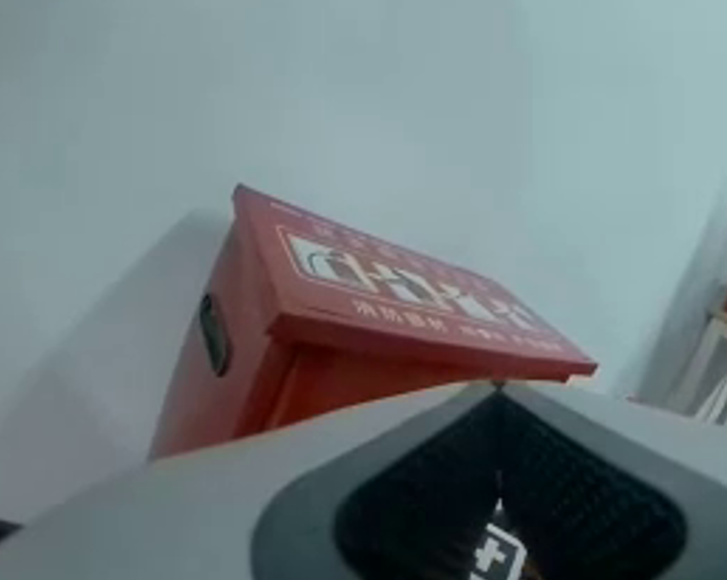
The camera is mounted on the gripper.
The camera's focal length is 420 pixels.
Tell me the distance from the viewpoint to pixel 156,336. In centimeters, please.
41.3 cm
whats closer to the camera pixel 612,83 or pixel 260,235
pixel 260,235
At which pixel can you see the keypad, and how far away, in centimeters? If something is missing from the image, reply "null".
null
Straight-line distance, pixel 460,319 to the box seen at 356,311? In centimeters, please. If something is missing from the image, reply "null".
11.2 cm
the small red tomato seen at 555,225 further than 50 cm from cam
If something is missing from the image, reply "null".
null
